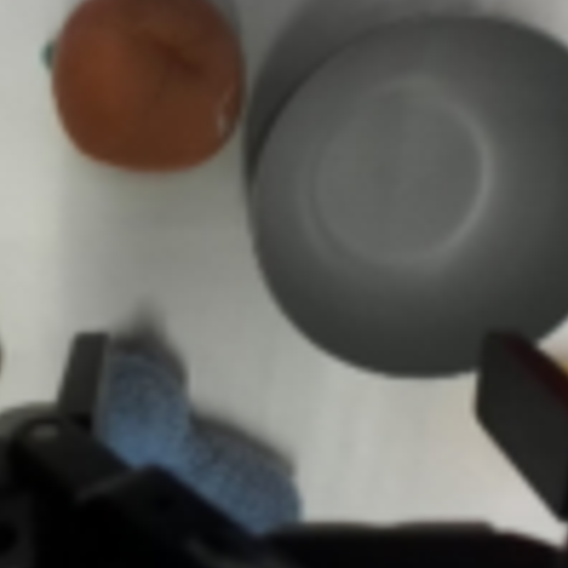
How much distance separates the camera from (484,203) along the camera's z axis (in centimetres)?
38.7

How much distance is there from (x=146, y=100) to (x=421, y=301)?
0.187 meters

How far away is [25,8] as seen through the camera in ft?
1.091

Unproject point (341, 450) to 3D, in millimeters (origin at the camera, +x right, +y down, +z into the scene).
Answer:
(33, 102, 441)

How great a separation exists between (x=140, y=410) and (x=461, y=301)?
0.178 metres

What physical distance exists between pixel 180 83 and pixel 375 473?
0.903 feet

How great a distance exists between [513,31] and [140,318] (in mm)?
237

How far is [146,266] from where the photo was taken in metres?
0.385

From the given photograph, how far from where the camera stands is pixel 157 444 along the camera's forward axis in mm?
360

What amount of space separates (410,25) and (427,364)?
0.161m

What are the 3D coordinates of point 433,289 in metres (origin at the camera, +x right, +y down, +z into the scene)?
(0.079, 0.003, 0.395)

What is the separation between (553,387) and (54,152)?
295mm

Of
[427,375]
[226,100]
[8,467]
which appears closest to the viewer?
[8,467]

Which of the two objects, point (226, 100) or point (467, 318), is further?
point (467, 318)

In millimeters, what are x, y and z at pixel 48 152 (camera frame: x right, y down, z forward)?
(-126, -71, 357)

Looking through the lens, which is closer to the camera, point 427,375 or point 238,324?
point 427,375

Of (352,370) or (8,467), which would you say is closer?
(8,467)

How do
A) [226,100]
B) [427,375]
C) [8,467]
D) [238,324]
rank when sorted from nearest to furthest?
[8,467] → [226,100] → [427,375] → [238,324]

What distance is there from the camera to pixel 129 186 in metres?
0.369

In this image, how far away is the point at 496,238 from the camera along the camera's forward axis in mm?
385

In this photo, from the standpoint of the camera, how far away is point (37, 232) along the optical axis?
0.369m

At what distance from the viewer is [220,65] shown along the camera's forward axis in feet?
0.986

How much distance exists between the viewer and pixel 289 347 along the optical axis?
41.4 centimetres
